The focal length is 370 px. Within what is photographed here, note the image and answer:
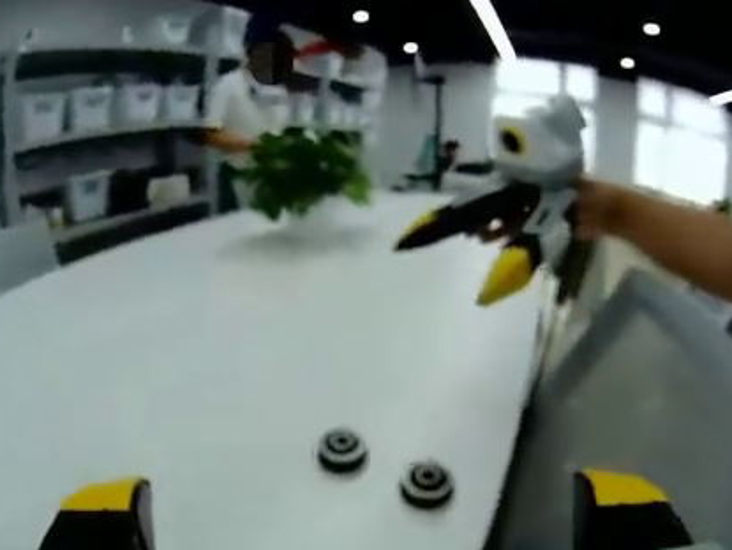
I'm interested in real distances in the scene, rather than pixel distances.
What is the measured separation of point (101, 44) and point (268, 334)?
2151 millimetres

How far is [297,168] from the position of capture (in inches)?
34.85

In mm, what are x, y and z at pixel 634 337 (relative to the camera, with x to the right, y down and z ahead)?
(255, 53, 286)

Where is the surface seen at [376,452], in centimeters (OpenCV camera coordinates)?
(1.1, 16.2, 31.6)

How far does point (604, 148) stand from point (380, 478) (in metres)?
5.120

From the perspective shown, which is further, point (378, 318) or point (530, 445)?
point (378, 318)

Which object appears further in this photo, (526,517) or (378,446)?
(378,446)

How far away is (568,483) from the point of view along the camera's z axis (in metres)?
0.248

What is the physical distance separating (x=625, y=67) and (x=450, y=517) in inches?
218.16

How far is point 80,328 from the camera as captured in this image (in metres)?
0.513

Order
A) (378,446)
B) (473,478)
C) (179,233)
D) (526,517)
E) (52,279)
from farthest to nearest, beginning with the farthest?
(179,233) > (52,279) > (378,446) > (473,478) > (526,517)

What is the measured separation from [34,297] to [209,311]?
0.536m

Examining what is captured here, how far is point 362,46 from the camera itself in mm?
3904

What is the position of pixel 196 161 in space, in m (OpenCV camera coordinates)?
(-1.408, -0.982, 2.833)

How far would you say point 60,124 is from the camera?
1448mm

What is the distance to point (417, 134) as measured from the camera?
4.876 meters

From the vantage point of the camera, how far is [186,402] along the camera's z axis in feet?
1.207

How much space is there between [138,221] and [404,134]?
3.691 meters

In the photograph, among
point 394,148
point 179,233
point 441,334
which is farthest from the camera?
point 394,148

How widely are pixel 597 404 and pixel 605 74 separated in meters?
5.291

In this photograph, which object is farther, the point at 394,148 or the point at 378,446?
the point at 394,148

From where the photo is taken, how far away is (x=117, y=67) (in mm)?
1838

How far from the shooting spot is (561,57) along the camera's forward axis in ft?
12.844
